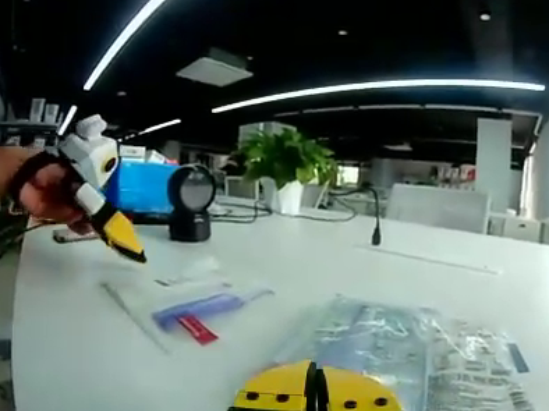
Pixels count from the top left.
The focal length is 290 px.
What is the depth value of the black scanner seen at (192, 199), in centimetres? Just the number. 51.4
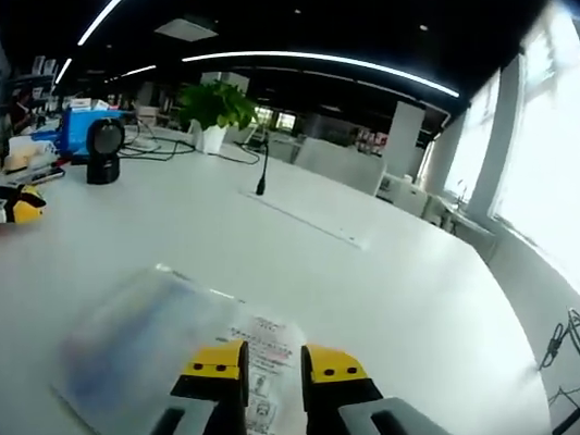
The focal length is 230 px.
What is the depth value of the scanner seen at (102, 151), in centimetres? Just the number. 33.5
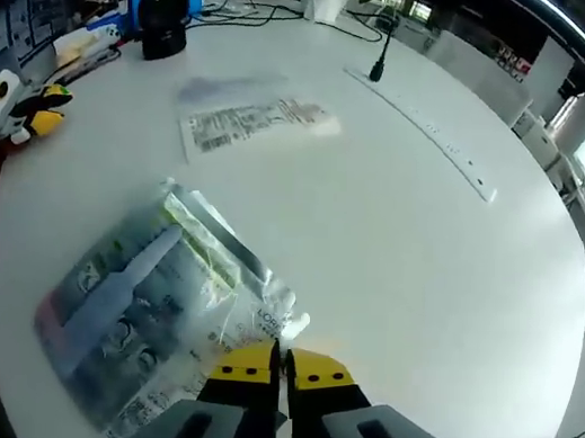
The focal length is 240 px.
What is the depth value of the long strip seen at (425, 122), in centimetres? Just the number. 28.9
